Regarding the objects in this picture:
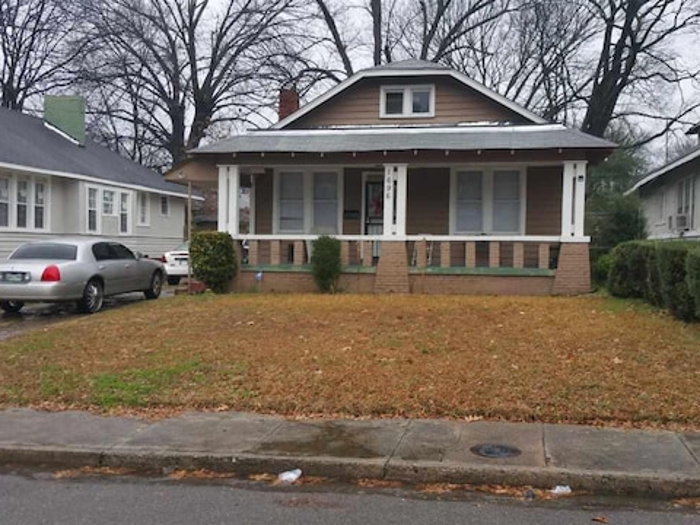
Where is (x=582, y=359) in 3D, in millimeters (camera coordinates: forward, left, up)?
(8231, -2850, -1188)

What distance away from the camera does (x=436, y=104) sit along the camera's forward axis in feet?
61.9

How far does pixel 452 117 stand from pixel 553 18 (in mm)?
18769

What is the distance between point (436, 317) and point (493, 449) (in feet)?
19.6

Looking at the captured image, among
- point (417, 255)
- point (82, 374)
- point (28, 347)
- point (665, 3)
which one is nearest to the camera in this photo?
point (82, 374)

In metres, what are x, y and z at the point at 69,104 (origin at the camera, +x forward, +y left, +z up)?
(27.67, 11.15, 6.30)

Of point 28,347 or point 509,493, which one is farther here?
point 28,347

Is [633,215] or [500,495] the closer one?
[500,495]

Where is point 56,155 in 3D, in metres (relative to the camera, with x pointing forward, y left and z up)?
(24.14, 10.18, 3.72)

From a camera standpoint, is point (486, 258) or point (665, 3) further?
point (665, 3)

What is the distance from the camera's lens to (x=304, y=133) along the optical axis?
59.5 ft

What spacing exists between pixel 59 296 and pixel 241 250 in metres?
4.83

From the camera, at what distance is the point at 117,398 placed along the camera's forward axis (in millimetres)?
7381

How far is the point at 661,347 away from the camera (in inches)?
341

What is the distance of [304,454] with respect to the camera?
5558mm

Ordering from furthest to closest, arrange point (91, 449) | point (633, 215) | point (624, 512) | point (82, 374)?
point (633, 215) → point (82, 374) → point (91, 449) → point (624, 512)

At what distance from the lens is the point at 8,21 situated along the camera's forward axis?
3506 cm

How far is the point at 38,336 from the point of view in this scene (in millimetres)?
10888

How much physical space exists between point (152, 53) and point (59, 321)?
28.3 metres

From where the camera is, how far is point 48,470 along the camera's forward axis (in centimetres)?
567

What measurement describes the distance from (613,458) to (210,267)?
39.2ft

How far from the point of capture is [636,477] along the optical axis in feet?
15.9

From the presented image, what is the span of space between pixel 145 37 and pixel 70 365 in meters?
31.9
